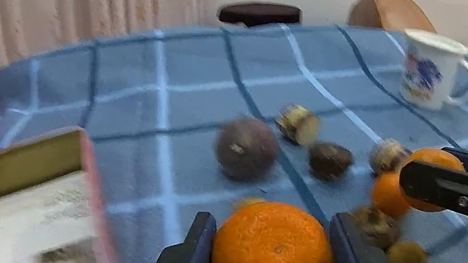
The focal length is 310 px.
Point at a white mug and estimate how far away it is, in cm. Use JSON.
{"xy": [432, 78], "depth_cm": 36.7}
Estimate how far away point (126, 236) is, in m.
0.190
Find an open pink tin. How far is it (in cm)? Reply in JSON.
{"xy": [17, 246], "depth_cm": 16.1}
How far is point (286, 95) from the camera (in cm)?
39.2
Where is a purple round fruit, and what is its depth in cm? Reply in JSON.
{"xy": [245, 148], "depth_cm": 22.3}
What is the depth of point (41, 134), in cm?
29.0
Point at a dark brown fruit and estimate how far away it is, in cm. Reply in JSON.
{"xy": [330, 161], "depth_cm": 24.5}
